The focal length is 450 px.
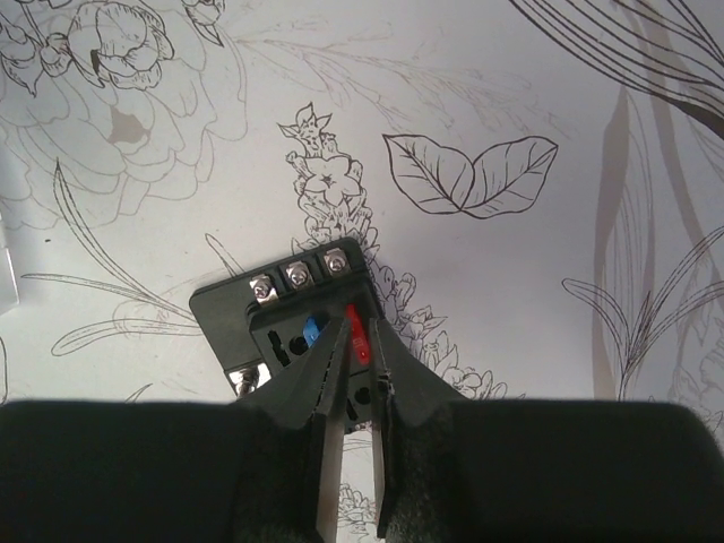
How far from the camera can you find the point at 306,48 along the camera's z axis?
0.489 feet

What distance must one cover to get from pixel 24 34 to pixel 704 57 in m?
0.233

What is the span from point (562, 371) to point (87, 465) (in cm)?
20.7

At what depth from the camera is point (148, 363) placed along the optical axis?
18.5 cm

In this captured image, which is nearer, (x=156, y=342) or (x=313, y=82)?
(x=313, y=82)

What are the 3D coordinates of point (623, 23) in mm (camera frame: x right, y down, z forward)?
(90, -88, 154)

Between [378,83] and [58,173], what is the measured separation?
0.386 feet

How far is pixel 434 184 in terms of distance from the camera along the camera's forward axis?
0.169 metres

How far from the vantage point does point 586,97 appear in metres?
0.162

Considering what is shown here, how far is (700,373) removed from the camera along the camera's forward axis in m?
0.210

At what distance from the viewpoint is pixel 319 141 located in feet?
0.524

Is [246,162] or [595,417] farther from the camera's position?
[246,162]

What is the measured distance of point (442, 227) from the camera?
17.5 centimetres

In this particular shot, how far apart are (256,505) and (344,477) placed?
184 millimetres

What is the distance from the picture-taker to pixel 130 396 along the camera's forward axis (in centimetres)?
19.0

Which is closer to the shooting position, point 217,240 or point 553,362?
point 217,240

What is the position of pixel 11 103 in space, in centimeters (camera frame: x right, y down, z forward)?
(-11.9, -5.7, 14.7)

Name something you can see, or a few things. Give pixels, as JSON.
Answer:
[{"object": "red fuse", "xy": [356, 322]}]
